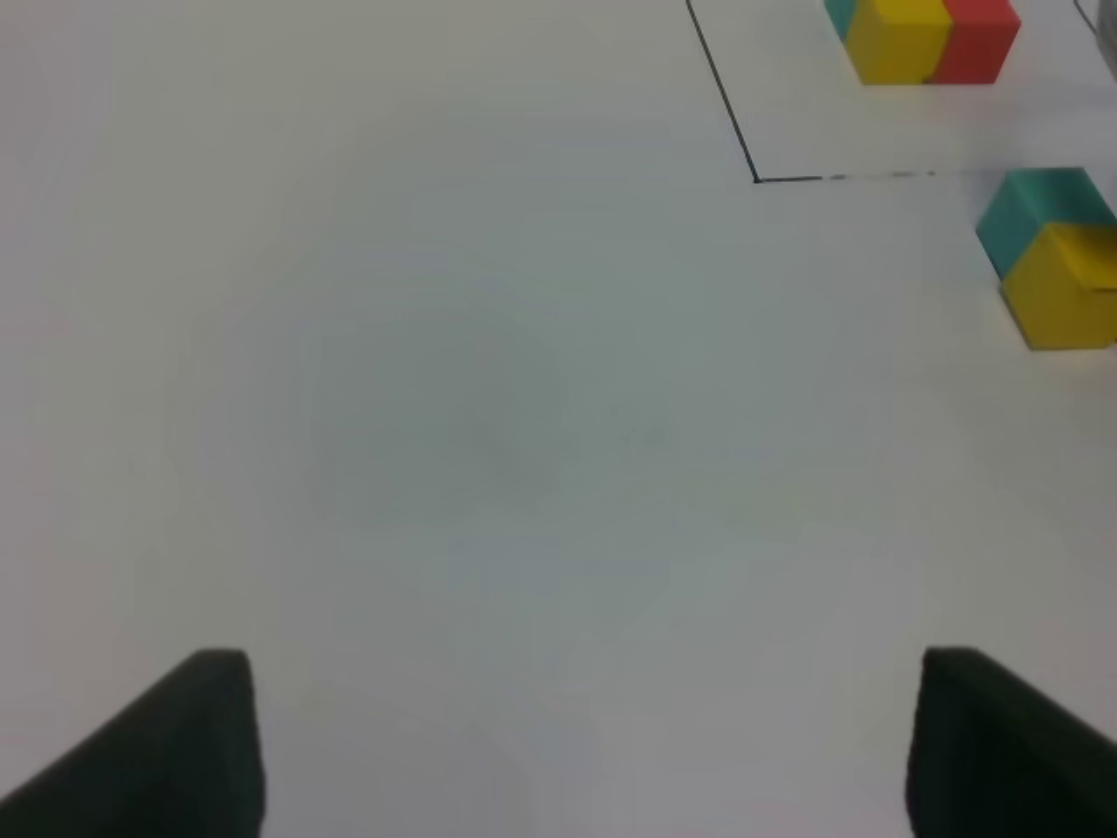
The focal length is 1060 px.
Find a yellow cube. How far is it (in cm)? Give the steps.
Location: (897, 35)
Edges: (845, 41), (946, 41)
Size in the image = 946 - 845 = 101 px
Real size ~ 5.3 cm
Depth = focal length * real size / size in the image = 1060 * 5.3 / 101 = 55.6 cm
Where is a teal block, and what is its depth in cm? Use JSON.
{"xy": [1034, 199], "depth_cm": 47.5}
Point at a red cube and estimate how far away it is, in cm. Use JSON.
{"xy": [986, 25], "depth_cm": 55.1}
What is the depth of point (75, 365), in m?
0.43
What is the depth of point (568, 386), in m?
0.44
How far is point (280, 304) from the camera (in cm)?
45.5
